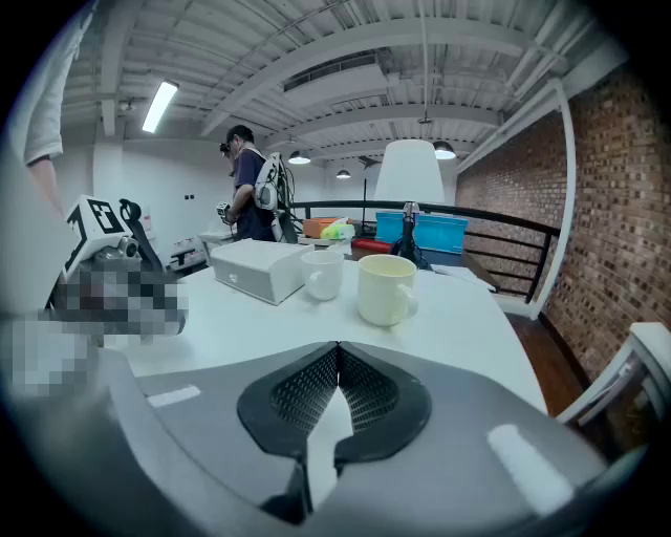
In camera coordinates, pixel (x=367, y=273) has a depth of 21.0 centimetres.
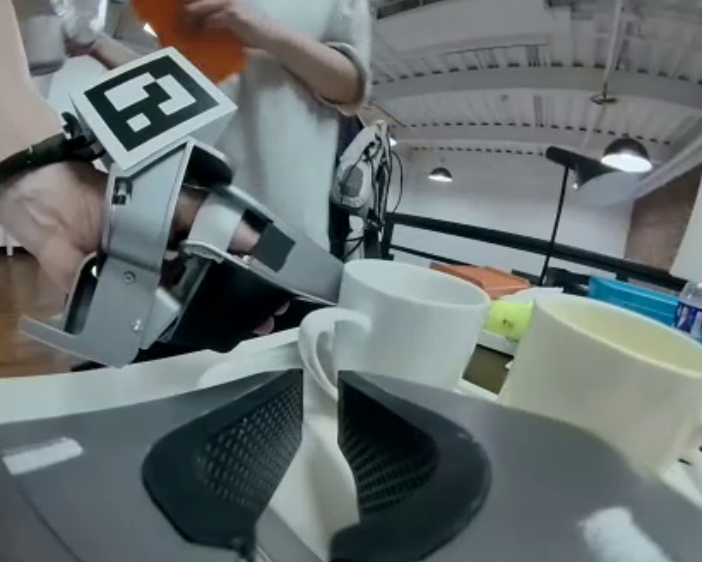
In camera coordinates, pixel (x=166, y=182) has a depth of 8.6 centimetres.
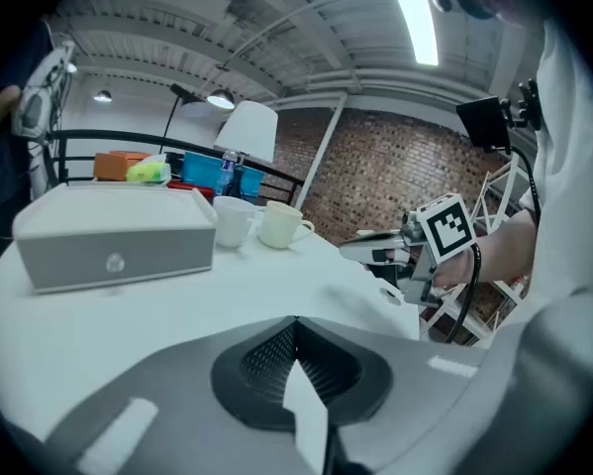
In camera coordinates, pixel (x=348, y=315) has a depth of 21.8 centimetres.
